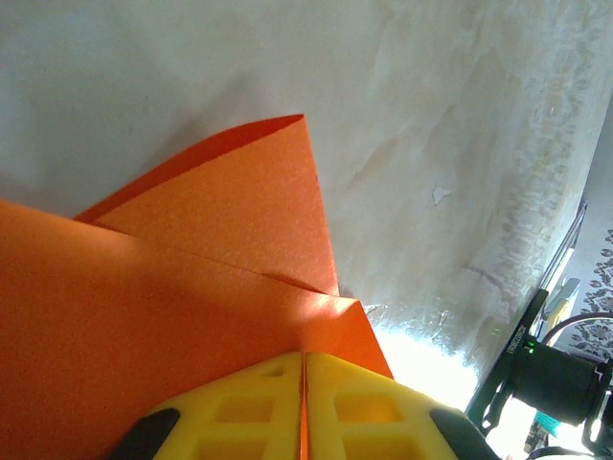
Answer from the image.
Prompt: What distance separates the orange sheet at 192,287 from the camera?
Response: Maybe 2.5 in.

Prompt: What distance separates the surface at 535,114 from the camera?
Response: Maybe 8.0 in.

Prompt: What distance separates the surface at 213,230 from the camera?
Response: Maybe 2.5 in.

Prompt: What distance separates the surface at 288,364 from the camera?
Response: Maybe 3.2 in.

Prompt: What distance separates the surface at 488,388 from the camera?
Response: Maybe 12.9 in.

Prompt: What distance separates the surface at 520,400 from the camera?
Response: Maybe 14.4 in.

